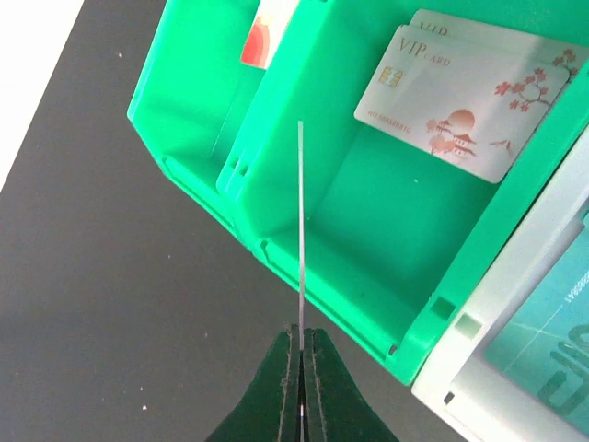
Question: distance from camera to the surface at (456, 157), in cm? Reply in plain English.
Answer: The range from the camera to the surface at (456, 157) is 17.4 cm.

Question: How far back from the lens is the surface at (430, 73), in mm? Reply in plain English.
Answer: From the lens, the surface at (430, 73) is about 182 mm away.

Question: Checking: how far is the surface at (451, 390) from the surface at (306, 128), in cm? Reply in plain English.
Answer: Measured point to point, the surface at (451, 390) and the surface at (306, 128) are 14.3 cm apart.

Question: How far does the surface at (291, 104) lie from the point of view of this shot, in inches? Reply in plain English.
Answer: In this image, the depth of the surface at (291, 104) is roughly 6.9 in.

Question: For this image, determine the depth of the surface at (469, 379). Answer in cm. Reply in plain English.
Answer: The z-distance from the camera to the surface at (469, 379) is 16.4 cm.

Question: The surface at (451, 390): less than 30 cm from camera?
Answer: yes

